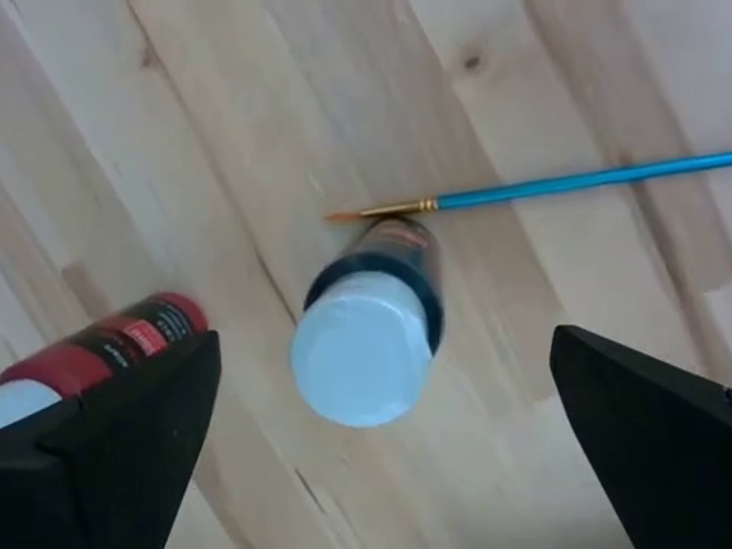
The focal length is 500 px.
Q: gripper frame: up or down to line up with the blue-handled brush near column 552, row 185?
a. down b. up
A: b.
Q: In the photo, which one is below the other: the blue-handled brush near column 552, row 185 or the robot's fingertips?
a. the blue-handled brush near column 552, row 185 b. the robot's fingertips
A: b.
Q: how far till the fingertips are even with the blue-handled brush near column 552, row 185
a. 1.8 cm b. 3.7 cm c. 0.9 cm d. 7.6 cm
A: d.
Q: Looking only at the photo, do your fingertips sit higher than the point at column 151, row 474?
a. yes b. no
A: a.
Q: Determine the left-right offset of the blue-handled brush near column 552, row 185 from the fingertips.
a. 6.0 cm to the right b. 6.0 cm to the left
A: a.
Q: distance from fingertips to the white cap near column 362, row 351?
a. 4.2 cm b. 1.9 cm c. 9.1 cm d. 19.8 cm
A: b.
